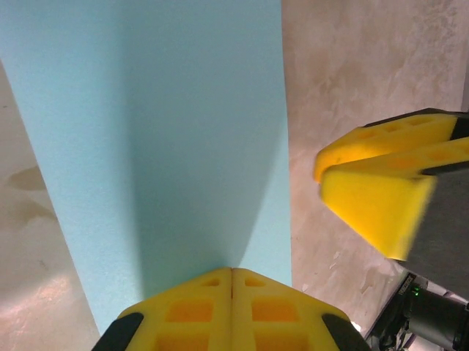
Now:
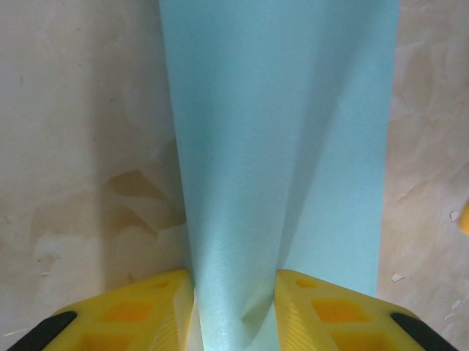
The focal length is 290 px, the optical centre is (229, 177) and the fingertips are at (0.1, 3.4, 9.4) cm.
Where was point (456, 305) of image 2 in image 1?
[336, 255]
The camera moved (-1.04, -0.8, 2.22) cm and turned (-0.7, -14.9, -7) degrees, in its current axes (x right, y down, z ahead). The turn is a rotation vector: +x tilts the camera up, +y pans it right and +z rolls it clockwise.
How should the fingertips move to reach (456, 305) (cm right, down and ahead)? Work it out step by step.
Match in image 1: (336, 255)
Lens distortion: small, but there's too little parallax to triangulate reliably
Depth ≈ 19.0 cm
Right of the camera ≈ 15.1 cm
Down from the camera ≈ 8.5 cm
From the fingertips = (right, down, depth) - fingertips = (15.1, 8.5, 19.0) - (0.1, 3.4, 9.4) = (15.0, 5.1, 9.6) cm
If I closed now, would that point be between the fingertips? no
